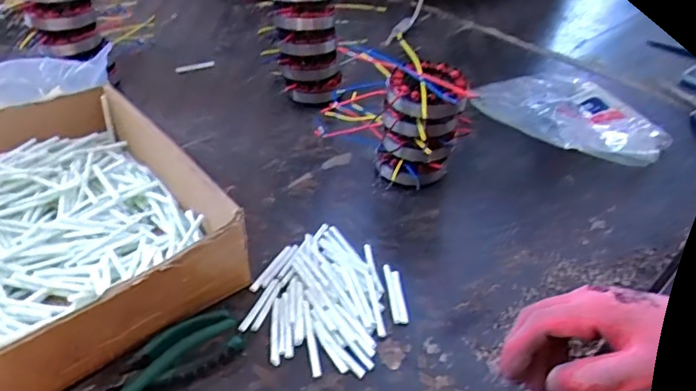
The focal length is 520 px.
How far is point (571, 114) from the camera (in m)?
0.701
